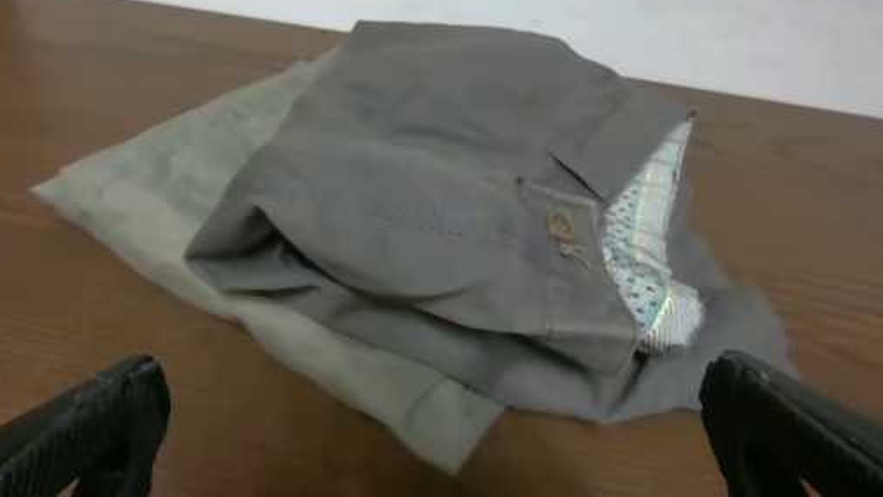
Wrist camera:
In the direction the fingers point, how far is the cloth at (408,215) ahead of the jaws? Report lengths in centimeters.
11.2 centimeters.
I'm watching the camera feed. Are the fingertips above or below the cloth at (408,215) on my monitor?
Below.
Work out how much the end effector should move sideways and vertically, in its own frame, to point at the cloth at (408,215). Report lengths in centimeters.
1.0 centimeters to the left; 3.1 centimeters down.
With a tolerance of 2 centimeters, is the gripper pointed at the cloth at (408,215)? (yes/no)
No.
